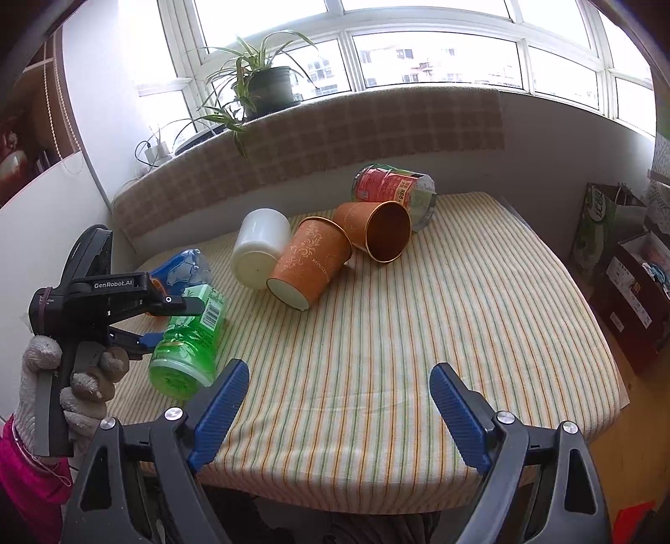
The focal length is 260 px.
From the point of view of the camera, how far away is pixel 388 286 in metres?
0.276

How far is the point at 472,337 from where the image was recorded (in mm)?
205

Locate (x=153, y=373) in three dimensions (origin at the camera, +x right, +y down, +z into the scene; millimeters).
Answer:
(-166, 75, 181)

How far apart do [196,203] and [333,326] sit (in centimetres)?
45.4

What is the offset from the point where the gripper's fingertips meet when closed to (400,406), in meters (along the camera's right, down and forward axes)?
(0.047, 0.052, 0.050)

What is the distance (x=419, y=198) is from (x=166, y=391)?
36.7cm

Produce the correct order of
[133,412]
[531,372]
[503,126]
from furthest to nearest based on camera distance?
[503,126]
[133,412]
[531,372]

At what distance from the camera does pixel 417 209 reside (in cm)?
31.9

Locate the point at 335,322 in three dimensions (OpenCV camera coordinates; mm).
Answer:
(-2, 31, 258)

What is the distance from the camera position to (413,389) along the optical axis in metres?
0.187

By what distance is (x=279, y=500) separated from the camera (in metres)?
0.173

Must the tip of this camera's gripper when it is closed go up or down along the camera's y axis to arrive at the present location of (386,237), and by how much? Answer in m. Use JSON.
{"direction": "up", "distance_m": 0.103}

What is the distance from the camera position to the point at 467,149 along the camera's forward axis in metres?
0.385

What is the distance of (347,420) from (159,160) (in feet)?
2.842

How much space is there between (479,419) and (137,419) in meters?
0.330

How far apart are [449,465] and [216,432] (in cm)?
15.2

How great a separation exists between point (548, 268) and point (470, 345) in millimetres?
157

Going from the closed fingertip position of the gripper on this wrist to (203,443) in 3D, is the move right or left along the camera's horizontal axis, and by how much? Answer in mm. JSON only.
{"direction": "left", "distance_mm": 43}

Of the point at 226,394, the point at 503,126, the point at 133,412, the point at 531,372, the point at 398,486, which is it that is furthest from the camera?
the point at 503,126

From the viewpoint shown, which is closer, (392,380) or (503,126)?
(392,380)

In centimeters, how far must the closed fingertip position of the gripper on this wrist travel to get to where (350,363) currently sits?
9.4

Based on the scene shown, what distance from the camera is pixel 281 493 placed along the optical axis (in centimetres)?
16.4

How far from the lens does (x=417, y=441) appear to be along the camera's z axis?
15.6cm

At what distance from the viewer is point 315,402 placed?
0.198 meters

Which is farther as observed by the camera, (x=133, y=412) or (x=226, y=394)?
(x=133, y=412)

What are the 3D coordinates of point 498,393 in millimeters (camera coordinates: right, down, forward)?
(127, 80, 162)
